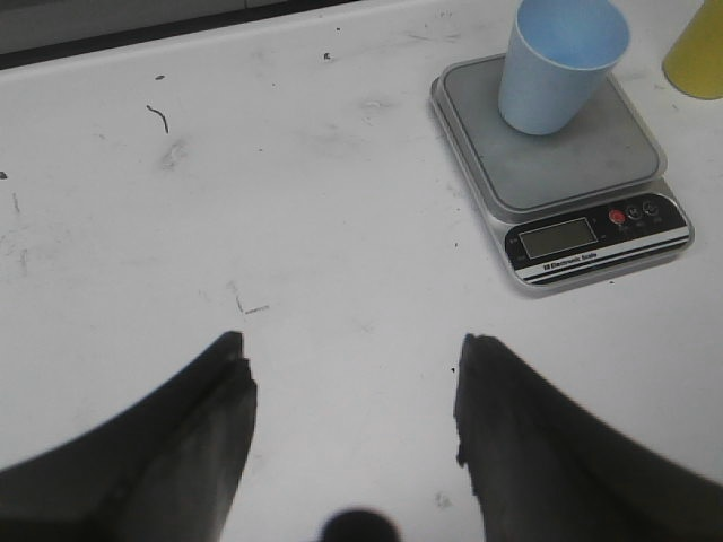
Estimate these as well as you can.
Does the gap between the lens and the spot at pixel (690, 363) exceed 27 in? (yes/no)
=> no
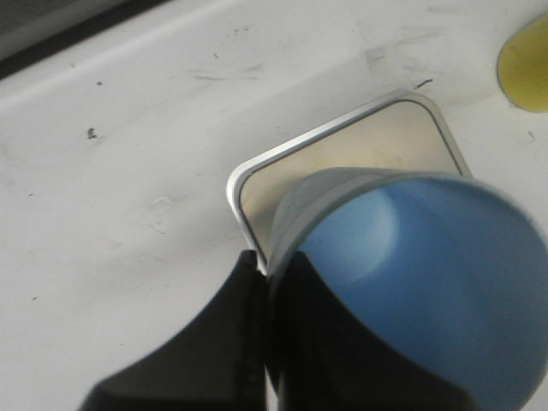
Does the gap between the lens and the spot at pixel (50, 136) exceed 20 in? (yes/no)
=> no
